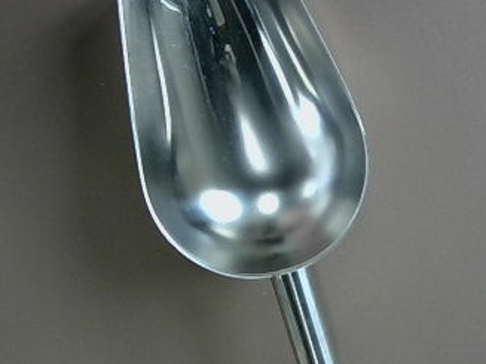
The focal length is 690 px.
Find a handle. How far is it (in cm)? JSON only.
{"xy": [295, 291], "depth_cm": 30.0}
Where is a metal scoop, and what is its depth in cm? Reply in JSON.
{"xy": [251, 138], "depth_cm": 30.7}
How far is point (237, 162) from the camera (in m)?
0.309
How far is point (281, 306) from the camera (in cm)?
30.5
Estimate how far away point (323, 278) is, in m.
0.352
